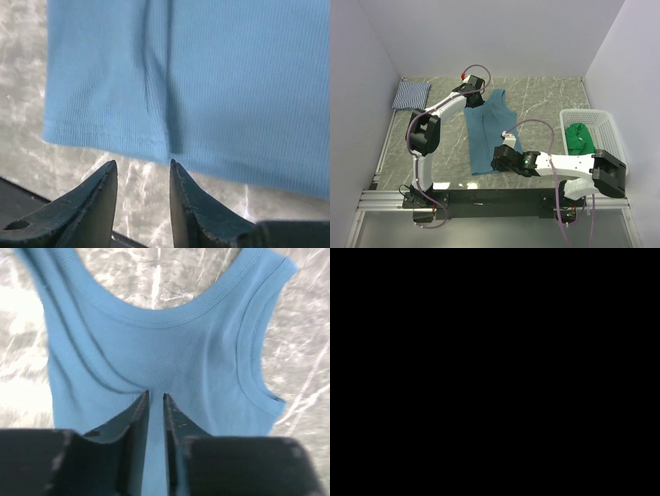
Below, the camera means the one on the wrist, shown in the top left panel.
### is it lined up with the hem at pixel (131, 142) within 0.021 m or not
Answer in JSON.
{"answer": false}

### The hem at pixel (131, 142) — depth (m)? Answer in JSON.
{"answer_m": 0.221}

